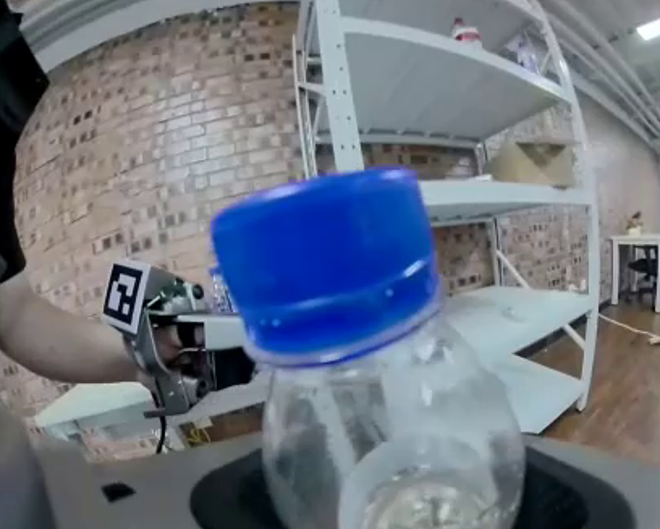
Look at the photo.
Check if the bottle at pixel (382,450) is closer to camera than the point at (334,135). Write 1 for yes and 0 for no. 1
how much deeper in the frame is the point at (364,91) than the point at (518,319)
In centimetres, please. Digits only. 12.6
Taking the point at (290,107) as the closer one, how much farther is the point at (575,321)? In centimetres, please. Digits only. 30.2
